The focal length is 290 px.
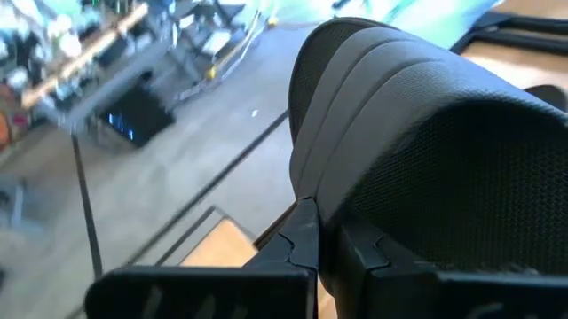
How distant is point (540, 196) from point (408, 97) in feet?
0.246

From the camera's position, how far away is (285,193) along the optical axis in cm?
167.0

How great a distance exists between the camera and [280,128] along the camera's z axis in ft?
6.685

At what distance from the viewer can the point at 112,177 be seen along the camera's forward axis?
252.2 centimetres

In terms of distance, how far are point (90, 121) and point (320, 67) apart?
3027 millimetres

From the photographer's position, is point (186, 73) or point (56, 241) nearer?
point (56, 241)

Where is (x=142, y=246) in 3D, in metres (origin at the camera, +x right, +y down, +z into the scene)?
(-0.941, 0.551, 1.860)

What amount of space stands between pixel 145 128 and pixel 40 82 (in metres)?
0.796

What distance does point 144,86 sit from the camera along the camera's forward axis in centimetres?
246.8

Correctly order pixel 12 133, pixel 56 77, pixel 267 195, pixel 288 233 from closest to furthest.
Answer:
1. pixel 288 233
2. pixel 267 195
3. pixel 56 77
4. pixel 12 133

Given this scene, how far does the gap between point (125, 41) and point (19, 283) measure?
207.7cm

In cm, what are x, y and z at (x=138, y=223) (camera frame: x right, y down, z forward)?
(-105.4, 43.5, 202.2)

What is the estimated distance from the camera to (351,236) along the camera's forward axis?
0.238ft

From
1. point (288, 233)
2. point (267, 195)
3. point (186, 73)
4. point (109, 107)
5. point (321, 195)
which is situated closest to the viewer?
point (288, 233)

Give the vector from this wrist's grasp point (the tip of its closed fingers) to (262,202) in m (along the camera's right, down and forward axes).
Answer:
(-0.154, 0.217, 1.590)

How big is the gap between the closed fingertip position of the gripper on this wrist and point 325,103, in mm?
47

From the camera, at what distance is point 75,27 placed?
7.539ft

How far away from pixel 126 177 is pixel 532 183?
275.2cm

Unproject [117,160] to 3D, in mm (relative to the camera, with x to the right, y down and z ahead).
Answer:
(-1579, -16, 2662)

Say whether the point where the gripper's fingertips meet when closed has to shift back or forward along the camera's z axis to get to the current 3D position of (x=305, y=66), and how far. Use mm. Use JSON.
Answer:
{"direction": "forward", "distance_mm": 47}

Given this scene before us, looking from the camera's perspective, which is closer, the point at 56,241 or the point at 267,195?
the point at 267,195

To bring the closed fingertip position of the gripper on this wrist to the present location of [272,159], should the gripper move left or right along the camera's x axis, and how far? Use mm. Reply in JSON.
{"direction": "left", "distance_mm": 106}

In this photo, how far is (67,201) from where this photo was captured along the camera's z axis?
2.543 metres

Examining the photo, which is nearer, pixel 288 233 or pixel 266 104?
pixel 288 233

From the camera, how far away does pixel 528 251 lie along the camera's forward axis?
112 millimetres

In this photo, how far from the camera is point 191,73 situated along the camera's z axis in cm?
293.2

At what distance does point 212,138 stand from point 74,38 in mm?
1346
